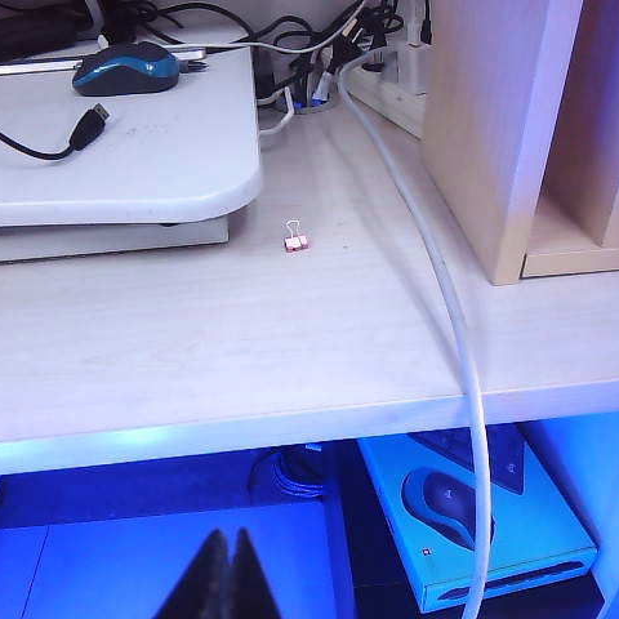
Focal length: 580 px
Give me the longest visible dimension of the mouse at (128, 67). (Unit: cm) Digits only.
9.1
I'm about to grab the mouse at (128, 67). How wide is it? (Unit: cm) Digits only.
4.2
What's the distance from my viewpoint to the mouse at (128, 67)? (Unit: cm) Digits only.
51.1
